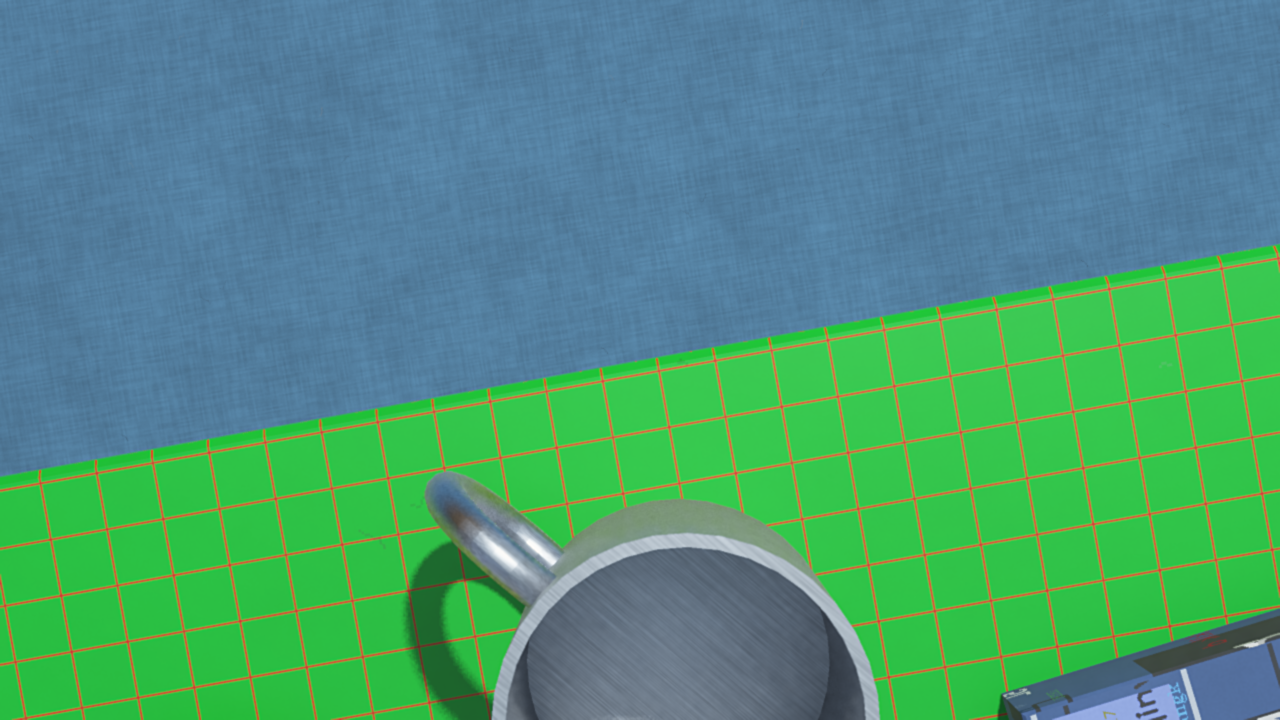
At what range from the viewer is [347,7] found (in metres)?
1.588

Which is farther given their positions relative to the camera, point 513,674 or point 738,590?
point 738,590

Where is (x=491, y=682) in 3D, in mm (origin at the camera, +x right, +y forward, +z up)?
(-39, 673, -85)

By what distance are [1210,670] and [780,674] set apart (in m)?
0.111

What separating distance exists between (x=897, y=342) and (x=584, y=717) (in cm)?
12.9

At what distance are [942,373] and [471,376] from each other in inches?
36.94

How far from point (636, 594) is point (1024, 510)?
105 mm

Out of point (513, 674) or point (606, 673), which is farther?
point (606, 673)

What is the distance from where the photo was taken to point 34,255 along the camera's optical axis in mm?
1590

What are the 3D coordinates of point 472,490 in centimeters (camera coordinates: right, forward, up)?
(-4.1, 62.1, -3.2)

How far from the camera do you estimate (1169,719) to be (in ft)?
2.085

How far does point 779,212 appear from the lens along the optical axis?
1590 millimetres

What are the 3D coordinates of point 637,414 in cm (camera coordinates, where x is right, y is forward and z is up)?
(-0.1, 67.2, -1.4)

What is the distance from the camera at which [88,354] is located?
1591 millimetres

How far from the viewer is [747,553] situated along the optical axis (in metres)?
0.558

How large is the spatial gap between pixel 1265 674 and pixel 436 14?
1.037 meters

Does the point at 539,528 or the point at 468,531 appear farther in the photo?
the point at 539,528

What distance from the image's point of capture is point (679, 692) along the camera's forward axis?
0.669 metres

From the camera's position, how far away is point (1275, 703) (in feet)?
2.085

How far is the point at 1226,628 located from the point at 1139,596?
2.4 centimetres

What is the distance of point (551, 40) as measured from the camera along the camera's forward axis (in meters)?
1.589
